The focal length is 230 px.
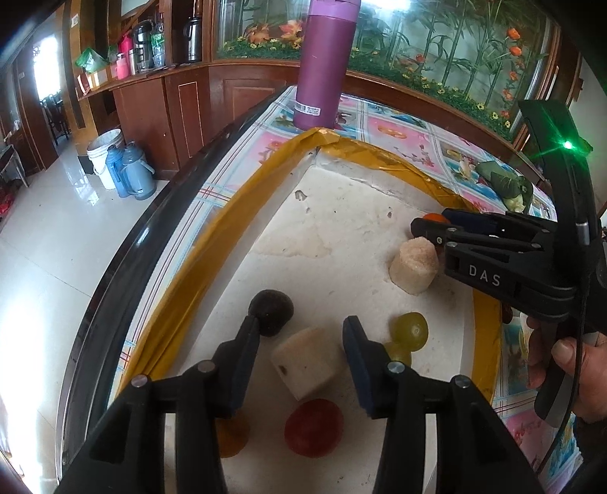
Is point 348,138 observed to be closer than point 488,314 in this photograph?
No

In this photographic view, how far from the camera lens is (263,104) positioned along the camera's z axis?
1.069 feet

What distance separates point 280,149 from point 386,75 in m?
1.124

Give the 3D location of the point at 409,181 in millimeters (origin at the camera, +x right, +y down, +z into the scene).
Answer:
(105, -77, 197)

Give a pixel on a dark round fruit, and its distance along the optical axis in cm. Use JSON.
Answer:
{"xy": [271, 312], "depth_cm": 12.6}

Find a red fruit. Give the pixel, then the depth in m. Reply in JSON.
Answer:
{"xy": [315, 426], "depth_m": 0.089}

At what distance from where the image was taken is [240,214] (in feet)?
0.442

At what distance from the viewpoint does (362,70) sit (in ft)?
2.649

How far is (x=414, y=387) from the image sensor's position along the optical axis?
0.207 feet

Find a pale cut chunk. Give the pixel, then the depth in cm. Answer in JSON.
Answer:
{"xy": [307, 363], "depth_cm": 9.9}

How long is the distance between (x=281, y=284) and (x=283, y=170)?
0.086 metres

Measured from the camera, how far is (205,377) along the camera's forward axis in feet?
0.224

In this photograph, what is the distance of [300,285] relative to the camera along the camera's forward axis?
0.155m

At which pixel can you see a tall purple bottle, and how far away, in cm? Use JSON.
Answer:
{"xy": [323, 65], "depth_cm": 21.3}

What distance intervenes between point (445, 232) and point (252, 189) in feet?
0.438

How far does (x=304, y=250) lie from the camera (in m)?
0.170

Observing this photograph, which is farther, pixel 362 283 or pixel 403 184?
pixel 403 184

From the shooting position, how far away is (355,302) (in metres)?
0.154

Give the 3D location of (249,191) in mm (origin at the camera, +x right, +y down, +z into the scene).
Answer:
(-31, -43, 134)

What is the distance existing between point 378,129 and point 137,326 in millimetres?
414

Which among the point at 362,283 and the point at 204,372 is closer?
the point at 204,372
